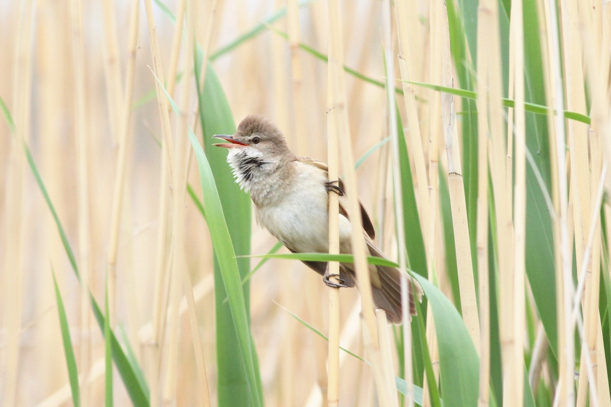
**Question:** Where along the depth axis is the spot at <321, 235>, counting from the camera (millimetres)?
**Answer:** Somewhere near 596 millimetres.

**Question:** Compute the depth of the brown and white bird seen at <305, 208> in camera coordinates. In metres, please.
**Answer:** The camera is 0.584 metres from the brown and white bird seen at <305, 208>.

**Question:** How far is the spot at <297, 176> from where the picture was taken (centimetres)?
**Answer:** Depth: 59.0 centimetres.

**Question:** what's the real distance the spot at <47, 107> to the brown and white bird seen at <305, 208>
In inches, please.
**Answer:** Looks like 11.1 inches.

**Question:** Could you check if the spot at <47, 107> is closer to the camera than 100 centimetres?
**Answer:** yes

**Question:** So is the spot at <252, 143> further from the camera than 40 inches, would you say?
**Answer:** no

